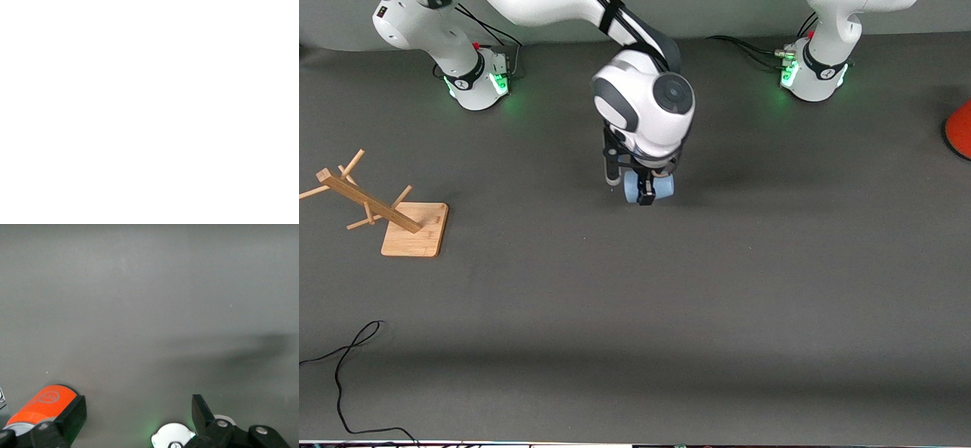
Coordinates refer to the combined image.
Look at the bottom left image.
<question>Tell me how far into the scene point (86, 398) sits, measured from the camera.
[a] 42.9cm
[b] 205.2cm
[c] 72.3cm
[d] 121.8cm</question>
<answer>[c]</answer>
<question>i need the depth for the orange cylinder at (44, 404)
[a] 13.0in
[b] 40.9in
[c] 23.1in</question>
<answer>[c]</answer>
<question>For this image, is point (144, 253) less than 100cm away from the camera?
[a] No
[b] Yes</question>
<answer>[b]</answer>
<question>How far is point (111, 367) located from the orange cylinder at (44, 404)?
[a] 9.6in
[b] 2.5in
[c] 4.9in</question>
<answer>[a]</answer>
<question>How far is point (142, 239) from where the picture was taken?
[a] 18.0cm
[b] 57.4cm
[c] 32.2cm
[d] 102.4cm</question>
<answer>[b]</answer>
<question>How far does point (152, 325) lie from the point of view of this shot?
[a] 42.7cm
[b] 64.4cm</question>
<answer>[b]</answer>
